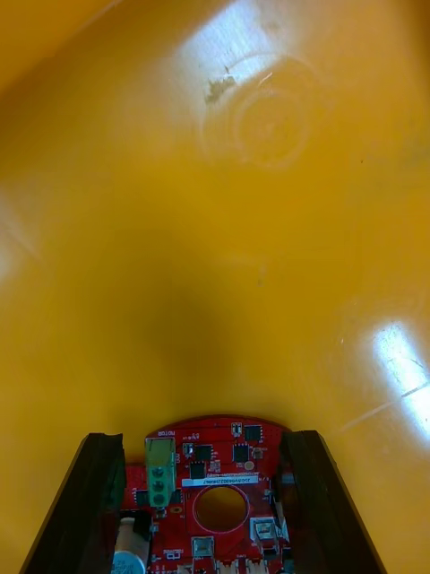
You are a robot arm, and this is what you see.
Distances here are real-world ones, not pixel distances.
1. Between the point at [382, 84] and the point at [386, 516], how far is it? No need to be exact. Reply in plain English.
approx 16 centimetres
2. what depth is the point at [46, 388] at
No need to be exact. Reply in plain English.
Depth: 12 centimetres.
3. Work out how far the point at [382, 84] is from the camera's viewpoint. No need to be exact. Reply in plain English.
Estimated at 10 centimetres.
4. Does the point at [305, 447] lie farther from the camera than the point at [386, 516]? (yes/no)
no
